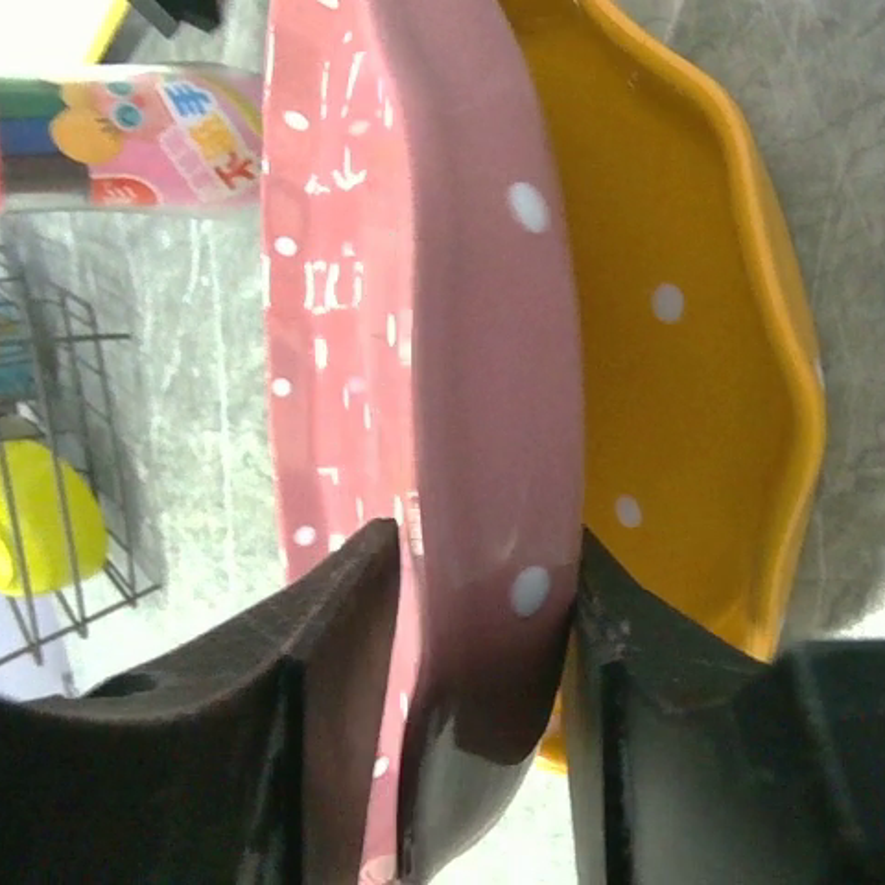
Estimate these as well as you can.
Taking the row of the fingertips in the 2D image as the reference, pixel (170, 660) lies below it.
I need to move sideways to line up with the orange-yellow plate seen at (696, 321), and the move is 4.3 cm right.
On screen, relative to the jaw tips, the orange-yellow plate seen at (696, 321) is higher.
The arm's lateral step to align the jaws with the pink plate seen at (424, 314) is 0.4 cm left.
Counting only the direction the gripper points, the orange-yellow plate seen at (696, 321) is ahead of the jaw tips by 3.7 cm.
